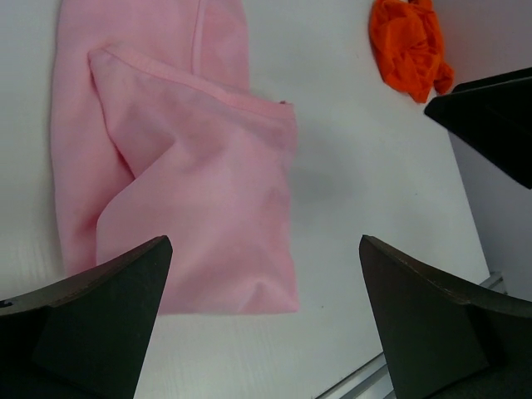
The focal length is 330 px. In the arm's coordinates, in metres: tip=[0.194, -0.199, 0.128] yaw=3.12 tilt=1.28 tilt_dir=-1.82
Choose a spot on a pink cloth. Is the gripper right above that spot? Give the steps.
Pink cloth: pixel (165, 147)
Spot straight below the gripper: (198, 259)
Error right in the image ≈ -0.028 m
Error up in the image ≈ 0.070 m
Image right, in the arm's axes = (cos(yaw), sin(yaw)) = (cos(3.12), sin(3.12)) = (-1.000, 0.022)
Image up, in the arm's axes = (-sin(yaw), cos(yaw)) = (-0.022, -1.000)
Move = error right · image right + error up · image up = -0.028 · (-1.000, 0.022) + 0.070 · (-0.022, -1.000) = (0.026, -0.071) m
New position = tip + move = (0.194, -0.199) + (0.026, -0.071) = (0.220, -0.270) m
Length of the move = √(0.026² + (-0.071)²) = 0.076 m
Lined up (within 0.02 m)? 0.076 ≥ 0.02, so no
